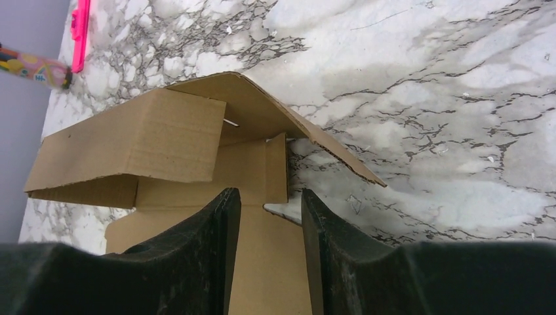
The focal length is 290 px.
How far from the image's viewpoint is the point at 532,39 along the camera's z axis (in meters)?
0.134

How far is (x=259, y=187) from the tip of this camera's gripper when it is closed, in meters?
0.060

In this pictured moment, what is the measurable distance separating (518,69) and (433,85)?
0.120ft

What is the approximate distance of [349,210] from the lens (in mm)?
174

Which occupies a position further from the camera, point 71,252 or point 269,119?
point 269,119

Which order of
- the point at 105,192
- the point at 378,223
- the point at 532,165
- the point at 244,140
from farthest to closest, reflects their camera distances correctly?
the point at 105,192
the point at 244,140
the point at 378,223
the point at 532,165

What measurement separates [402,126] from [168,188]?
0.216 m

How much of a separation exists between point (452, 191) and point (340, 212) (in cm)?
6.2

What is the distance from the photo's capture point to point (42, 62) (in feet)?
1.442

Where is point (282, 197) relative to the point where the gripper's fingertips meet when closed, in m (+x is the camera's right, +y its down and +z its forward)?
(0.007, 0.007, 0.043)

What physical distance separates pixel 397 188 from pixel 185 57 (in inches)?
9.56

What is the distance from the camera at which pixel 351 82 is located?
0.602ft

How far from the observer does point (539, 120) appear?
0.422ft

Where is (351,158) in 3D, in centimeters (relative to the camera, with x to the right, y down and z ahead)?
(4.0, 0.0, 16.0)

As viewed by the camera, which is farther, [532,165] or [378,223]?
[378,223]

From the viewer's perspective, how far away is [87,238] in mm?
367

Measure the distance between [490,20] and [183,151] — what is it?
0.169m

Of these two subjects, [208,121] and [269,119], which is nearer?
[208,121]

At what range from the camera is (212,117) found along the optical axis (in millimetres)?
146

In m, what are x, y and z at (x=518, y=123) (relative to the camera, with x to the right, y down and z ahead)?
(0.113, -0.017, 0.132)

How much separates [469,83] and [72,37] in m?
0.559

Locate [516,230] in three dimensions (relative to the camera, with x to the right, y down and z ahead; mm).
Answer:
(108, 32, 128)

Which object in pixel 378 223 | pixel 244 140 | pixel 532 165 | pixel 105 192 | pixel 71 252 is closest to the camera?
pixel 71 252

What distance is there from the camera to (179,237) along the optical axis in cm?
8.3

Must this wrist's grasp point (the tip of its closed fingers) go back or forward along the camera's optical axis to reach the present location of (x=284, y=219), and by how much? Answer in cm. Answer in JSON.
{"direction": "forward", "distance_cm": 4.8}

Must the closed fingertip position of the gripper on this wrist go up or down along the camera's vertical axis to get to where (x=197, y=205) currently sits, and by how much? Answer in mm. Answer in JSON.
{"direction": "down", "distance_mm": 22}

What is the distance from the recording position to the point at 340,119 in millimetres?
185
